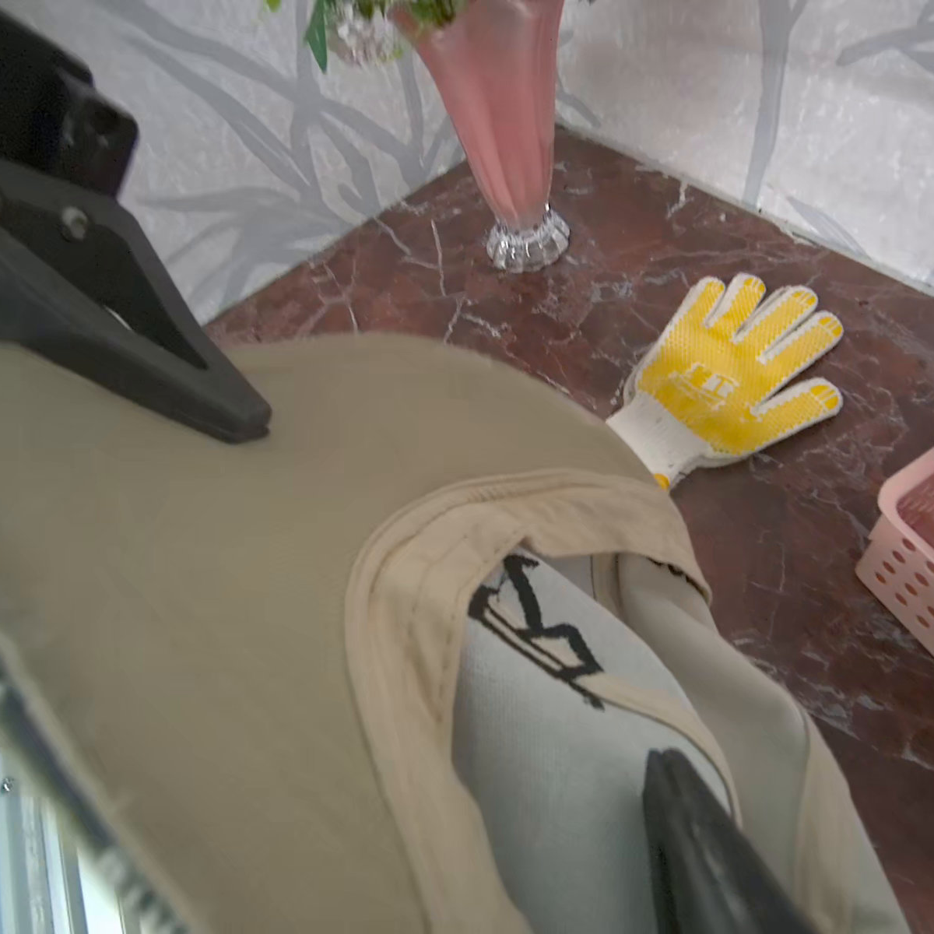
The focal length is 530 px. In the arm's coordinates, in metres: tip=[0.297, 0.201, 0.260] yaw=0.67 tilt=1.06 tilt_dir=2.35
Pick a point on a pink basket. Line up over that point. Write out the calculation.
Pink basket: pixel (925, 569)
Going straight down, the gripper lands at: (606, 825)
Gap right in the picture ~ 0.180 m
Gap up in the picture ~ 0.107 m
Picture right, in the arm's axes = (cos(yaw), sin(yaw)) = (cos(0.67), sin(0.67)) = (0.784, 0.621)
Picture up, in the arm's axes = (-sin(yaw), cos(yaw)) = (-0.621, 0.784)
Move = gap right * picture right + gap up * picture up = 0.180 * (0.784, 0.621) + 0.107 * (-0.621, 0.784) = (0.075, 0.196) m
Goal = tip + move = (0.297, 0.201) + (0.075, 0.196) = (0.372, 0.397) m
Distance to move = sqrt(0.075**2 + 0.196**2) = 0.210 m
Lined up to begin with (within 0.02 m)? 0.210 >= 0.02, so no
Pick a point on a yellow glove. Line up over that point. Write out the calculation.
Yellow glove: pixel (707, 410)
Going straight down, the gripper lands at: (606, 825)
Gap right in the picture ~ 0.099 m
Gap up in the picture ~ 0.260 m
Picture right, in the arm's axes = (cos(yaw), sin(yaw)) = (cos(0.67), sin(0.67)) = (0.784, 0.621)
Picture up, in the arm's axes = (-sin(yaw), cos(yaw)) = (-0.621, 0.784)
Move = gap right * picture right + gap up * picture up = 0.099 * (0.784, 0.621) + 0.260 * (-0.621, 0.784) = (-0.084, 0.265) m
Goal = tip + move = (0.297, 0.201) + (-0.084, 0.265) = (0.213, 0.466) m
Distance to move = sqrt((-0.084)**2 + 0.265**2) = 0.278 m
Lined up to begin with (within 0.02 m)? 0.278 >= 0.02, so no
